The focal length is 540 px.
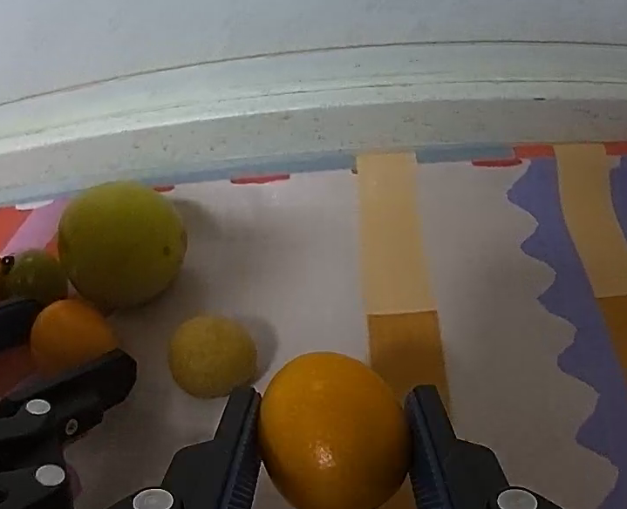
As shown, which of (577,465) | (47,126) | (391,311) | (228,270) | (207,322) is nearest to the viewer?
(577,465)

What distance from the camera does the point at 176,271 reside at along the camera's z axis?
0.199 meters

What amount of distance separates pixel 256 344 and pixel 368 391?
8.9 centimetres

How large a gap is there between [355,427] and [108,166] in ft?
0.619

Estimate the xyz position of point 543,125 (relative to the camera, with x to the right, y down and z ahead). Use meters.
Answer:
(0.098, -0.056, 0.211)

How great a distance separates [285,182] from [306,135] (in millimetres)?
22

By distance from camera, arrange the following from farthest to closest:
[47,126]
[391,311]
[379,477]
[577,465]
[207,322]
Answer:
[47,126]
[391,311]
[207,322]
[577,465]
[379,477]

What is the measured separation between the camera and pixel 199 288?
8.10 inches

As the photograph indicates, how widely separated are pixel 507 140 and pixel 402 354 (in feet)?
0.352

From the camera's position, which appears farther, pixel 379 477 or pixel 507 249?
pixel 507 249

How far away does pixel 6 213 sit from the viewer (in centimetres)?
24.8

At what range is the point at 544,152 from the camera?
0.709 ft

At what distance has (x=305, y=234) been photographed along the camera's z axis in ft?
0.706

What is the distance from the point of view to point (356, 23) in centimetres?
20.2

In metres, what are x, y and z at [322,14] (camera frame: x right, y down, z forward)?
(0.003, -0.096, 0.200)

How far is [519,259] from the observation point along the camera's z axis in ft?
0.646

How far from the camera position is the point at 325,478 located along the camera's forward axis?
9.2cm

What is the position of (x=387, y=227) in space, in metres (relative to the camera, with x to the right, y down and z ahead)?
(0.029, -0.011, 0.213)

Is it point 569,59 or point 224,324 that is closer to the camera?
point 224,324

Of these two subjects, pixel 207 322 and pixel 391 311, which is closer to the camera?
pixel 207 322

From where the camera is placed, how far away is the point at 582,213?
8.14 inches

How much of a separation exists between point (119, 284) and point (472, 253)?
0.132 m

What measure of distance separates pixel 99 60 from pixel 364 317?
159mm
